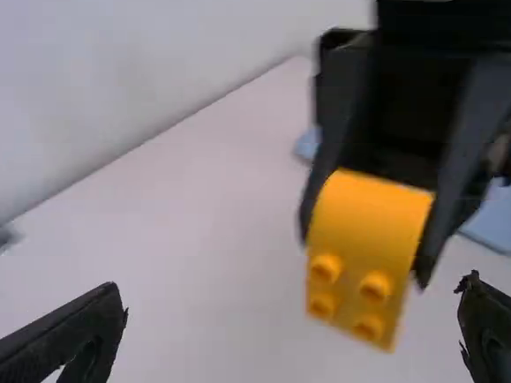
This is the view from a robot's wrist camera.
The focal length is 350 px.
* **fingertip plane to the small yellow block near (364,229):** 1.0 centimeters.
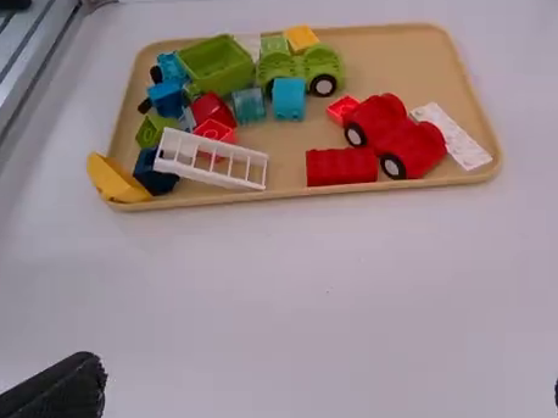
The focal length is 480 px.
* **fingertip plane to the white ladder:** 34.3 centimeters.
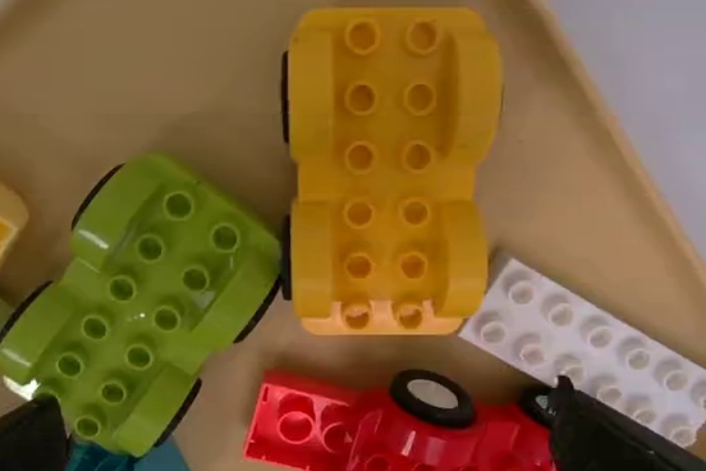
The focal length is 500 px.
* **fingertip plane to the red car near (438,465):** 3.3 centimeters.
